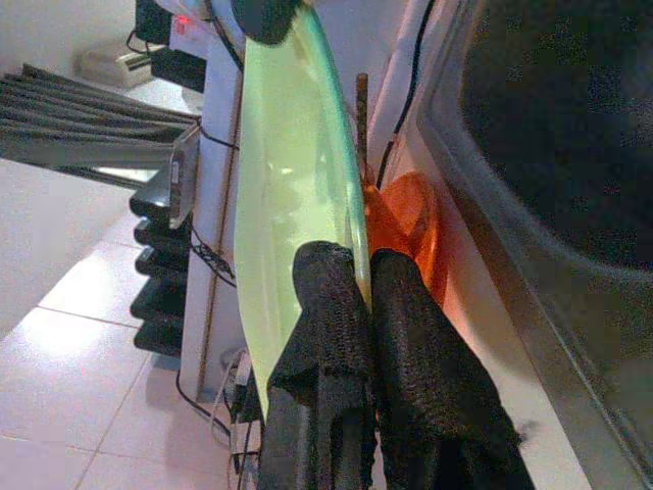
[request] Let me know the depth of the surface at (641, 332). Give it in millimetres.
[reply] 121 mm
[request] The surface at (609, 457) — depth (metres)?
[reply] 0.119 m
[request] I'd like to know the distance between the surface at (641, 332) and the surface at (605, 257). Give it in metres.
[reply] 0.042 m
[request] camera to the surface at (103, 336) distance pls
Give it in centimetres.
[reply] 87.5 cm
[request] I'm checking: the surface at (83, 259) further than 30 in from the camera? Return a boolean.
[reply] true
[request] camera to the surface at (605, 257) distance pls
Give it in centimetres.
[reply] 15.5 cm
